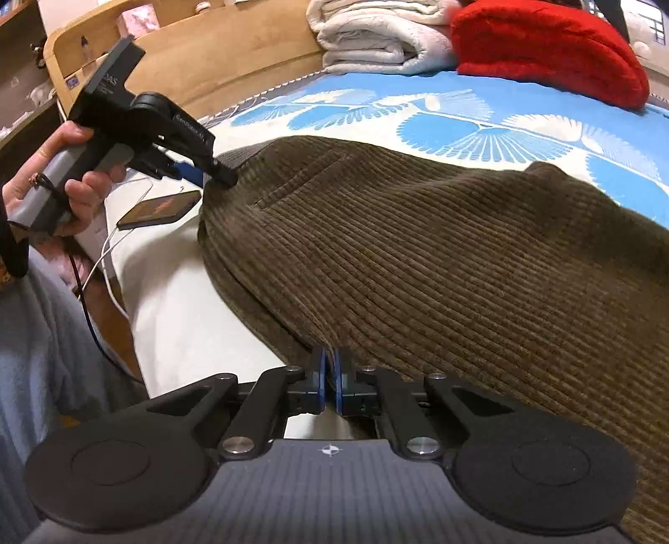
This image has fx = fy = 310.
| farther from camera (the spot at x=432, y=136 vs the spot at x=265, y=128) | The spot at x=265, y=128. |
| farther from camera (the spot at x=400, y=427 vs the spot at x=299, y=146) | The spot at x=299, y=146. |
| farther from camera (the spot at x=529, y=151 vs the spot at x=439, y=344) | The spot at x=529, y=151. |
